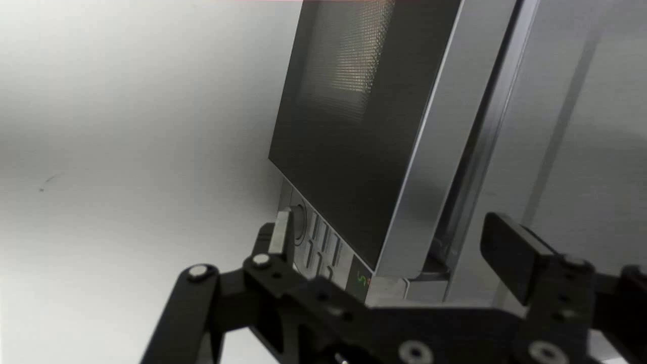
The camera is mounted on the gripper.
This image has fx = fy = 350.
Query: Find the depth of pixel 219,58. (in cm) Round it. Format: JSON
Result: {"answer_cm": 34}
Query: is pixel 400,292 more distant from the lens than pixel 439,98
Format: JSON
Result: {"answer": true}
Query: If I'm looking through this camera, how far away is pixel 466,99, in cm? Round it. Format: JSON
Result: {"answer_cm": 16}
